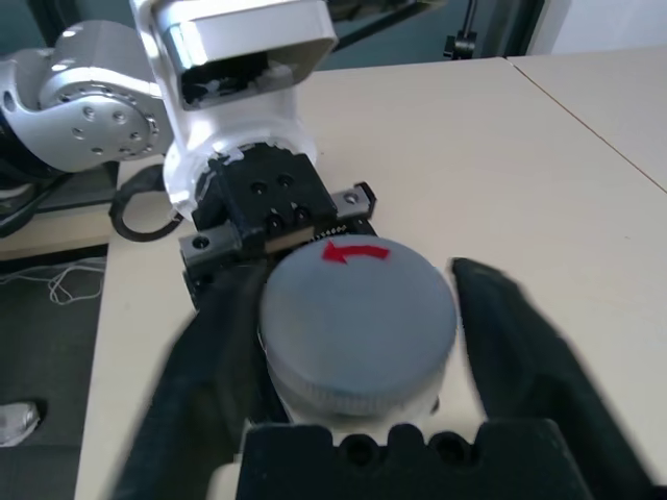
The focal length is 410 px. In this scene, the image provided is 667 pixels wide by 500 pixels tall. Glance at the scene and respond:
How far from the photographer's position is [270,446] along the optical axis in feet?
0.20

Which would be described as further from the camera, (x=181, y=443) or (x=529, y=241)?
(x=529, y=241)

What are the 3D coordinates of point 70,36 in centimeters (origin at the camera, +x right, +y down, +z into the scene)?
(-13.7, -11.4, 21.8)

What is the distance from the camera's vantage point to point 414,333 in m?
0.10

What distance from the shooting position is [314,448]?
0.202 ft

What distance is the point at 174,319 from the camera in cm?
34.1

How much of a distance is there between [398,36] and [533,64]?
2.649ft

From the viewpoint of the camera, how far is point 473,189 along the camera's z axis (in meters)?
0.47

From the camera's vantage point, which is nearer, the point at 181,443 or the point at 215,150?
the point at 181,443

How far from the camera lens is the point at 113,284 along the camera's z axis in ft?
1.19

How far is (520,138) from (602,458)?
569 millimetres

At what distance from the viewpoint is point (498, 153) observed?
20.76 inches

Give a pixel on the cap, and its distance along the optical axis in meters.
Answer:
(357, 313), 0.107 meters

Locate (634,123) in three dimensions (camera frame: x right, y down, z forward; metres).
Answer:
(0.443, -0.183, 0.588)

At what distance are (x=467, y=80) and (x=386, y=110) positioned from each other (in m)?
0.19

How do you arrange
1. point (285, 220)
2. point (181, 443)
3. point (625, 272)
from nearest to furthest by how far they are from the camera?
1. point (181, 443)
2. point (285, 220)
3. point (625, 272)

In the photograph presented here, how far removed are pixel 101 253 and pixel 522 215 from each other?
1.09 metres

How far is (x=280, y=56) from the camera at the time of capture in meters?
0.14
